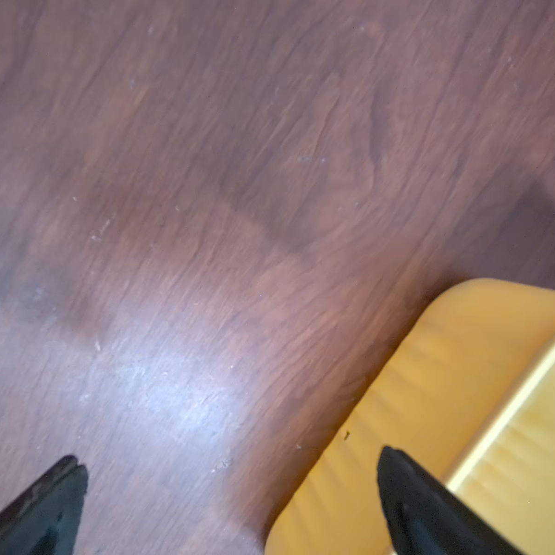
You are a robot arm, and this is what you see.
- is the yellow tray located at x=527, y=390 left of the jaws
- No.
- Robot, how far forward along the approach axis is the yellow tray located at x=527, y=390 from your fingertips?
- About 3.1 cm, forward only.
